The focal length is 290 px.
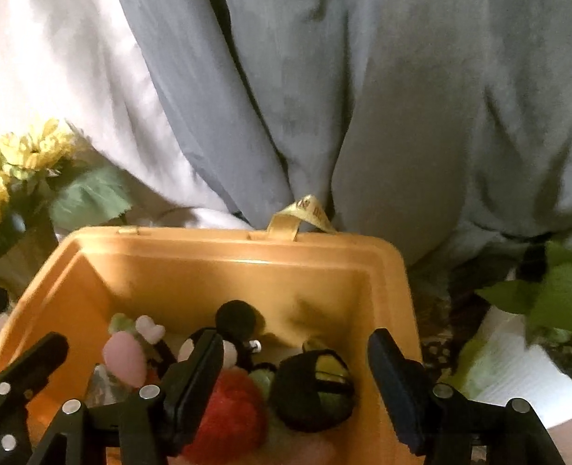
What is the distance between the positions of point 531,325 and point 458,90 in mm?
149

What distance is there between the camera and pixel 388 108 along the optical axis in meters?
0.162

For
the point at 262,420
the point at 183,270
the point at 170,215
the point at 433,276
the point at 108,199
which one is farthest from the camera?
the point at 170,215

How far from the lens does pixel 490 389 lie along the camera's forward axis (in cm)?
13.1

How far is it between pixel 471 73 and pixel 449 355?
0.276m

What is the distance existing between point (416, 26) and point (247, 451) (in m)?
0.278

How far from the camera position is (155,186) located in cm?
31.5

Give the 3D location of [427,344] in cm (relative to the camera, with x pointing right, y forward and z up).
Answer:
(15.8, 27.3, -12.2)

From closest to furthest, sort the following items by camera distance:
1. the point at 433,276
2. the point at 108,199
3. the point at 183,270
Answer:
the point at 183,270 < the point at 108,199 < the point at 433,276

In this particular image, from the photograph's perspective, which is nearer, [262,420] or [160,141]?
[262,420]

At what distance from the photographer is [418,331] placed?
0.929ft

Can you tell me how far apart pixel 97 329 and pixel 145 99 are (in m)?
0.266

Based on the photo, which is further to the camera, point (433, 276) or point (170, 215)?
point (170, 215)

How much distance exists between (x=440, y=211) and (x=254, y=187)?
16.9cm

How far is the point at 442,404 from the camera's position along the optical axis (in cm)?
6.0

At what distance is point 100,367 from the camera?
0.662ft

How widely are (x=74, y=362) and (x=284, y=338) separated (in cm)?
21.1

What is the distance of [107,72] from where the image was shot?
0.242 meters

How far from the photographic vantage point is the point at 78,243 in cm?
22.3

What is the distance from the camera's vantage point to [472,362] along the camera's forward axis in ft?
0.457

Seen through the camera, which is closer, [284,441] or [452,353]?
[284,441]

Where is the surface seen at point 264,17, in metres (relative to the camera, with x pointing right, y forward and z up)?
(-0.017, 0.164, 0.155)

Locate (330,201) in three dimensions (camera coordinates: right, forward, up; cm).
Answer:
(4.3, 28.0, 3.1)
